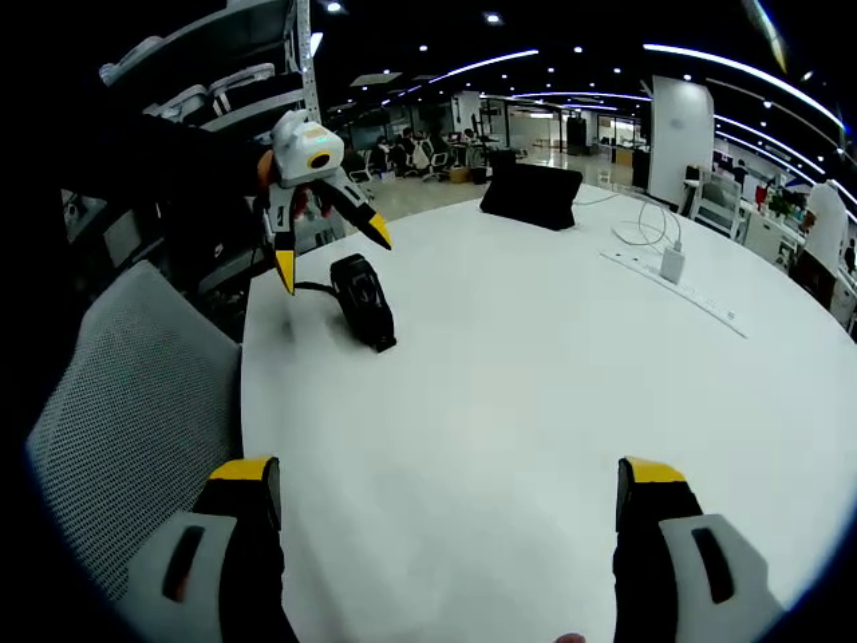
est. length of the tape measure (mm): 109
